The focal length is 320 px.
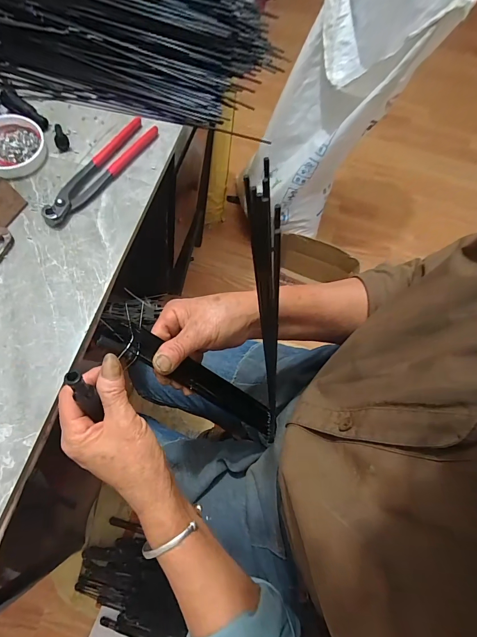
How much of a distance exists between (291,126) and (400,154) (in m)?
1.014

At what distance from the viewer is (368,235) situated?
1.702m

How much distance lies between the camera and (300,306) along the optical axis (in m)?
0.345

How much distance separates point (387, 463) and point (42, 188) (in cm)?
47.3

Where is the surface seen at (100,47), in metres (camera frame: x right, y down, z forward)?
(-0.205, -0.367, 0.497)

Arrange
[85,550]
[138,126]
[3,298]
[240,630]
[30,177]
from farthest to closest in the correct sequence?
[85,550] → [138,126] → [30,177] → [3,298] → [240,630]

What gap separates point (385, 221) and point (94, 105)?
156.7 cm

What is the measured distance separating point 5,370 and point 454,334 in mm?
388

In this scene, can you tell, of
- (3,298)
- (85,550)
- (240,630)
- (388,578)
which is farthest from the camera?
(85,550)

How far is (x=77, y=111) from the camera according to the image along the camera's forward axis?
47.4cm

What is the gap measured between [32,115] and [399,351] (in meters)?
0.523

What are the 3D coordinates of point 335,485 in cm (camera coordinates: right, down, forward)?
(6.6, 12.3, 22.3)

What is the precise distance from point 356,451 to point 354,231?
157.1 cm

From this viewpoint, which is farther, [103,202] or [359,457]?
[103,202]

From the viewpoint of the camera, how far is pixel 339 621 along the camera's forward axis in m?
0.136

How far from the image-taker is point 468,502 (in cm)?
16.8

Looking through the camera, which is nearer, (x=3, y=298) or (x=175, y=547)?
(x=175, y=547)

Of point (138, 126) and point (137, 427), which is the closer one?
point (137, 427)

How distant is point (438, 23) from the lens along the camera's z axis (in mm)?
936

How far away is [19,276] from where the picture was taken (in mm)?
339

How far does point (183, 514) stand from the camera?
0.228 m

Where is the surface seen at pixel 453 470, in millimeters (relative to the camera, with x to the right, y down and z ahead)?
(117, 89, 188)

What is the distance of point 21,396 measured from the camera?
0.278 meters
